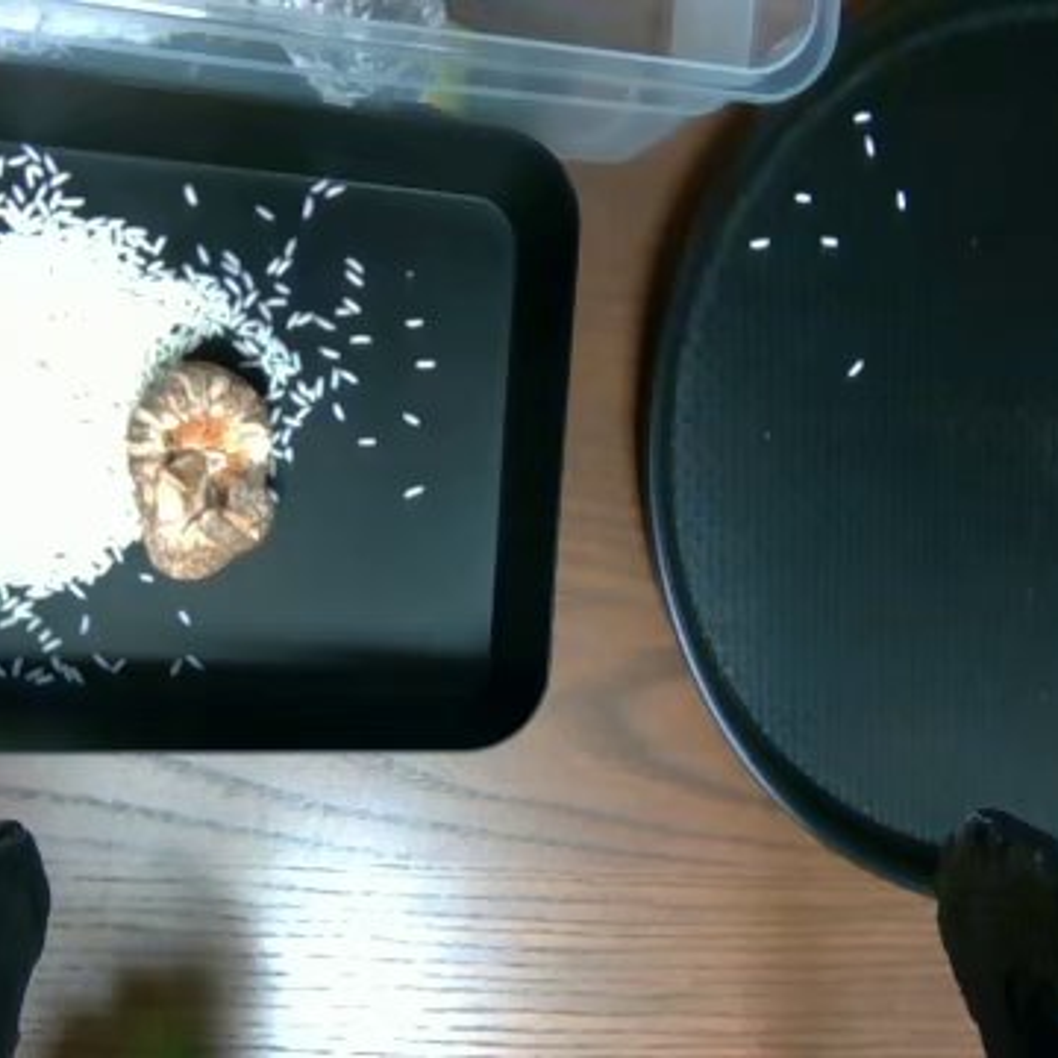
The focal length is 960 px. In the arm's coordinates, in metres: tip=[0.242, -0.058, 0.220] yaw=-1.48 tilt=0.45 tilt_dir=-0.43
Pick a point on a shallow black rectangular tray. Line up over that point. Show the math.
Shallow black rectangular tray: at (374, 630)
Where the gripper would land: (334, 582)
Error right in the image ≈ 0.014 m
Error up in the image ≈ -0.016 m
Image right, in the arm's axes = (cos(yaw), sin(yaw)) = (cos(-1.48), sin(-1.48)) = (0.091, -0.996)
Image up, in the arm's axes = (-sin(yaw), cos(yaw)) = (0.996, 0.091)
Move = error right × image right + error up × image up = 0.014 × (0.091, -0.996) + (-0.016) × (0.996, 0.091) = (-0.015, -0.015) m
New position = tip + move = (0.242, -0.058) + (-0.015, -0.015) = (0.227, -0.073) m
Distance to move = √((-0.015)² + (-0.015)²) = 0.021 m
Lined up before moving (within 0.02 m)? 0.021 ≥ 0.02, so no
